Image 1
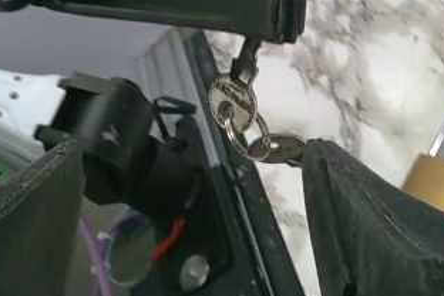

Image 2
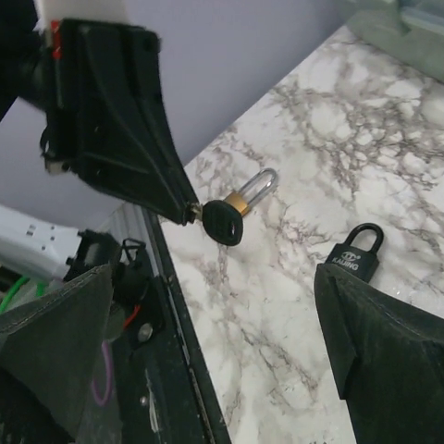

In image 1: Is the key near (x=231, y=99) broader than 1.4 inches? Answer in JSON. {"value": false}
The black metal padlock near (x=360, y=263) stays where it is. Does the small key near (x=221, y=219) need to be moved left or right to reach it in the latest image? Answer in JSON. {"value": "right"}
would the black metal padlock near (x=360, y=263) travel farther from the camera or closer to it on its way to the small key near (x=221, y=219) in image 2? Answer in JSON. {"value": "closer"}
